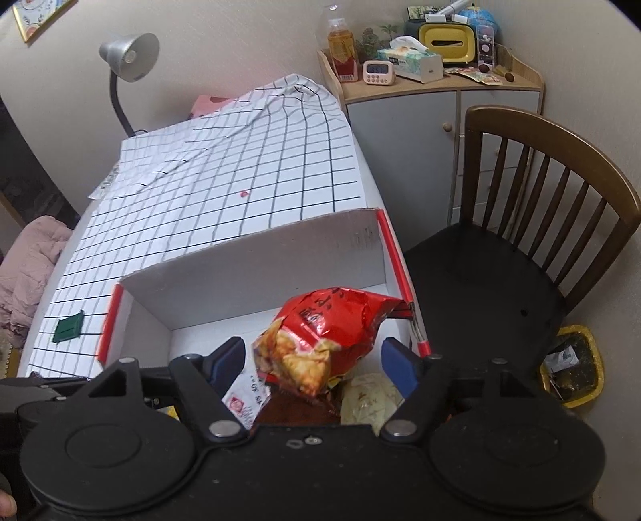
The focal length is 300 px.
how long is the red-orange snack bag near (321, 332)
In inches, please.
2.9 inches.
width of the red-orange snack bag near (321, 332) in inches?
2.0 inches.
What's the depth of the red-orange snack bag near (321, 332) in this frame in inches?
6.2 inches.
